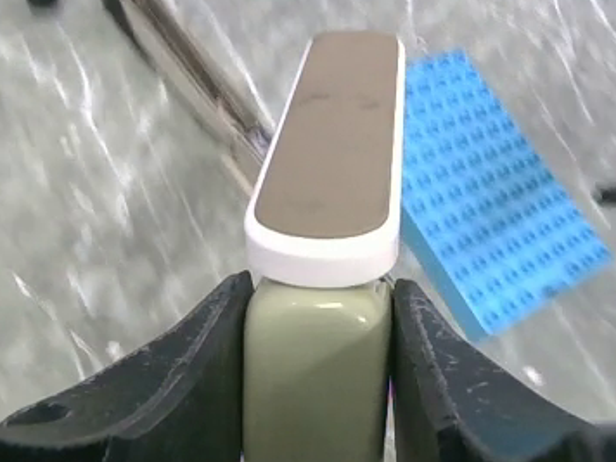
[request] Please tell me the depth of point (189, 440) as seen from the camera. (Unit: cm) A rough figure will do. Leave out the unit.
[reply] 9
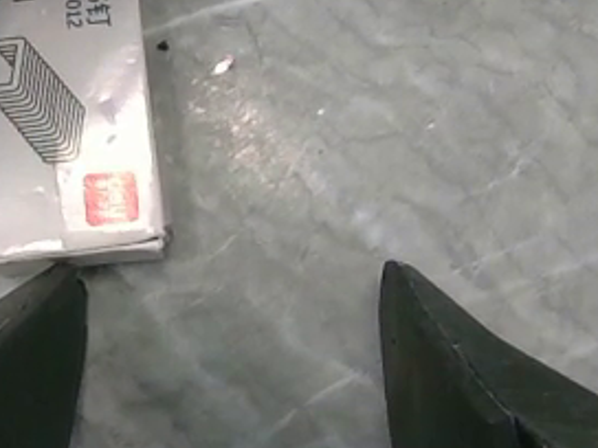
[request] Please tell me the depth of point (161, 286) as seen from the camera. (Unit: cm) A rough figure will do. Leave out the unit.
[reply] 15
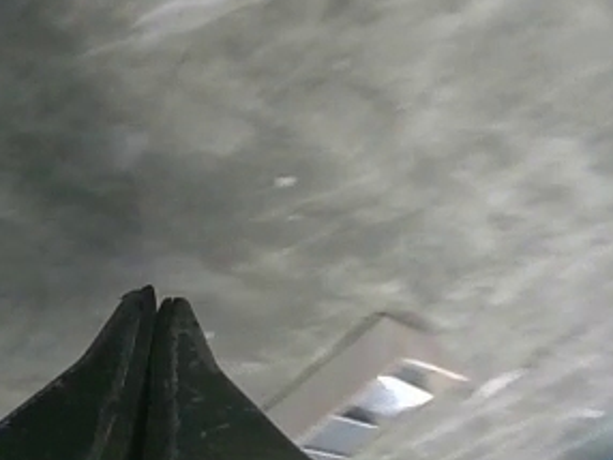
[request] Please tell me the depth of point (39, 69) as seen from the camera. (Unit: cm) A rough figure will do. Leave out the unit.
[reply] 11
